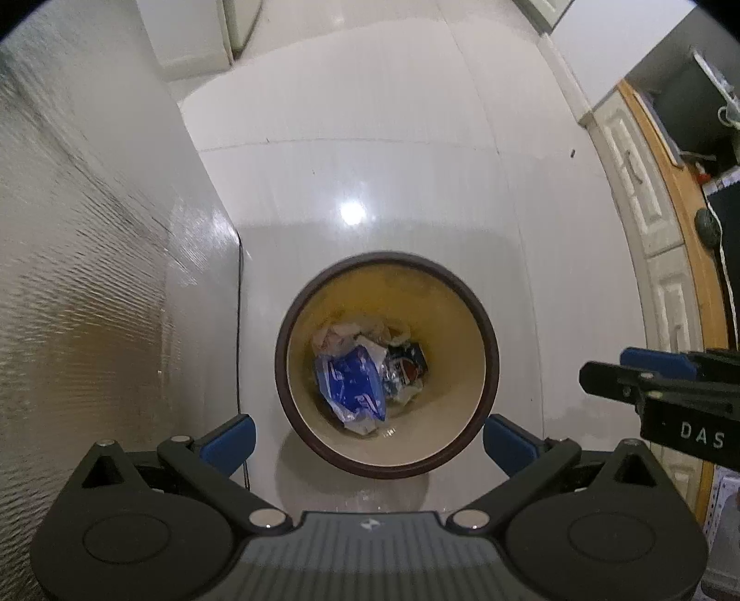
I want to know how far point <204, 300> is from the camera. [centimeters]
It's roughly 35.4 cm from the lens.
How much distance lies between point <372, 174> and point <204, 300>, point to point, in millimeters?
Just about 470 mm.
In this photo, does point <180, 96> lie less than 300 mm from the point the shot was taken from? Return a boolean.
False
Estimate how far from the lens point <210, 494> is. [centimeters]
6.8 cm.
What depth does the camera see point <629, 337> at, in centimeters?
Close to 71.6 cm.
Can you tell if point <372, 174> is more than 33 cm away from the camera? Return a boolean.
True
